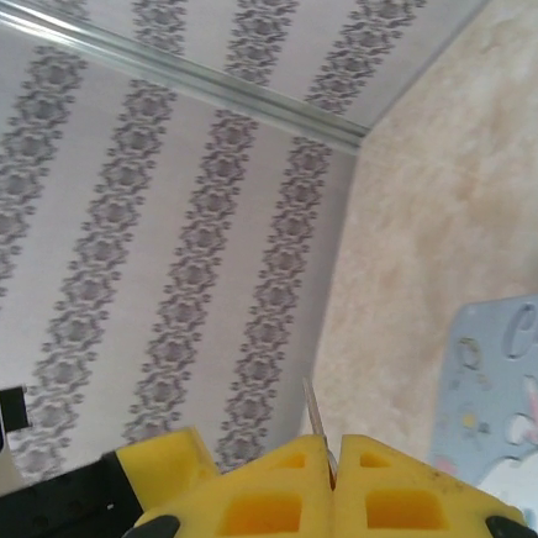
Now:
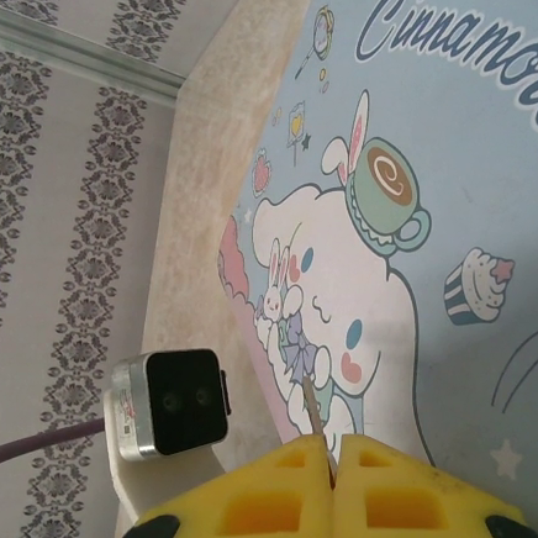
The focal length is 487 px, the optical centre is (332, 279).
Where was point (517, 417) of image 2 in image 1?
out of view
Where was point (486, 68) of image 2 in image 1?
out of view
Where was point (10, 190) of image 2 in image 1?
[217, 224]
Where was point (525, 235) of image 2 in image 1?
out of view
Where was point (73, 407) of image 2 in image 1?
[248, 421]
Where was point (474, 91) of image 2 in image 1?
out of view
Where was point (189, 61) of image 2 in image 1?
[374, 113]
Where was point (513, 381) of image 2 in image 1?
out of view
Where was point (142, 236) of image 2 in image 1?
[318, 270]
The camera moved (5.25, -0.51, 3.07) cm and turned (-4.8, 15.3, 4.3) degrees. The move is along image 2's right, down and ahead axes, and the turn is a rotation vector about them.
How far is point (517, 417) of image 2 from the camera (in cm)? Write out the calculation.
Match in image 1: out of view, so can't triangulate
Depth by eye ≈ 7.9 cm
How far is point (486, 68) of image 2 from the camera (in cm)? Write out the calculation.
Match in image 1: out of view, so can't triangulate
Depth by eye ≈ 9.7 cm
